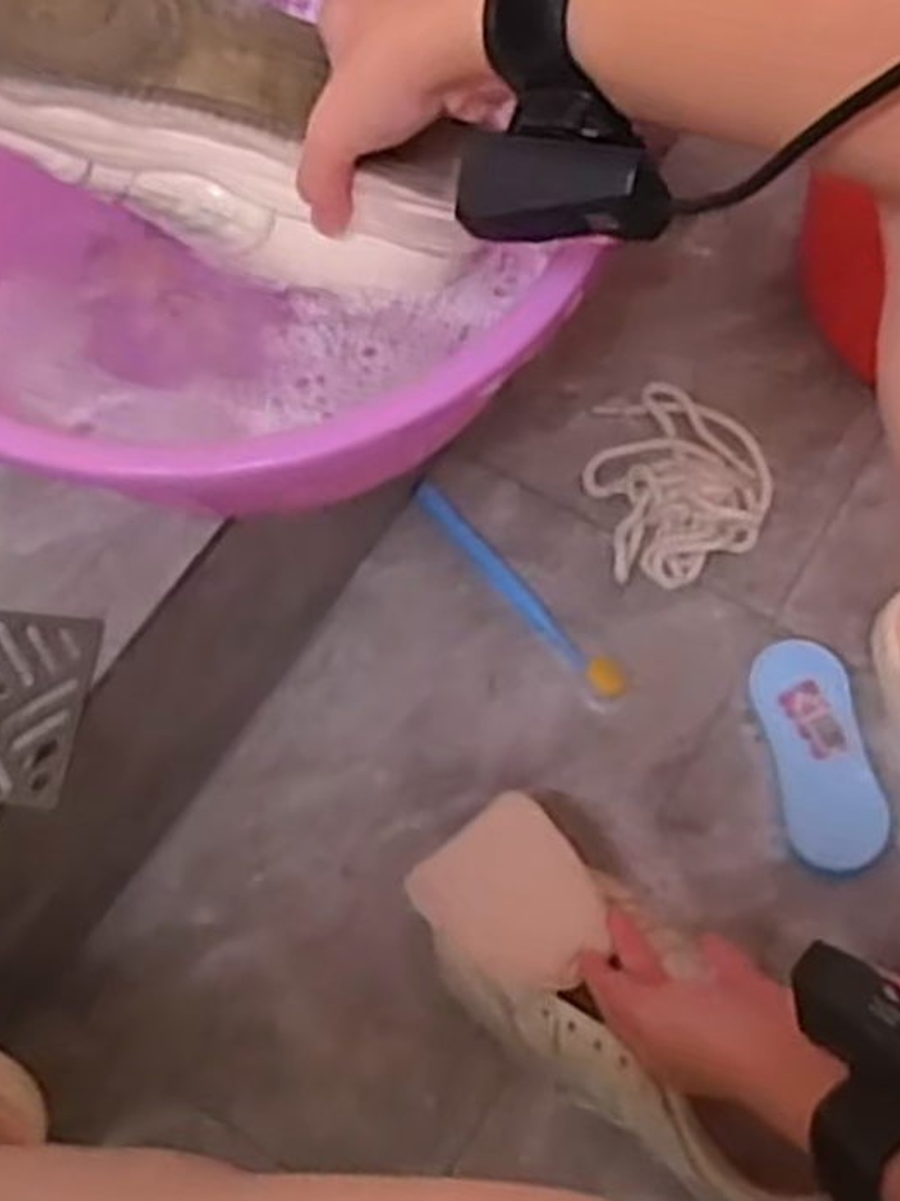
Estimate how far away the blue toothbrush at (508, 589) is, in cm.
77.5
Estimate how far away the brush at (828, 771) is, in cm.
72.3
